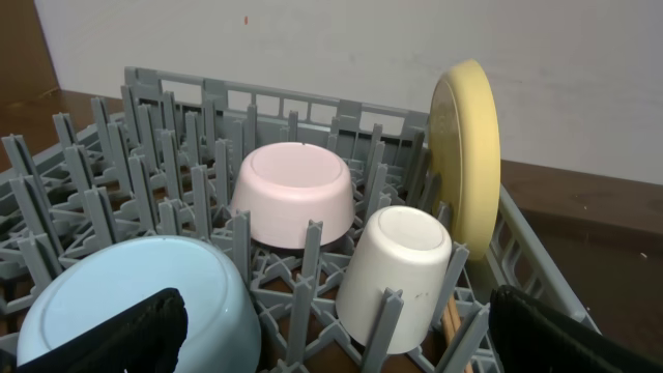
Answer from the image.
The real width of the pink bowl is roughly 110 millimetres.
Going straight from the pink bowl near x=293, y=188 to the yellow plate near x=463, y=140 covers 142 millimetres.
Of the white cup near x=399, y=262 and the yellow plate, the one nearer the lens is the white cup.
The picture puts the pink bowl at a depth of 291 millimetres.
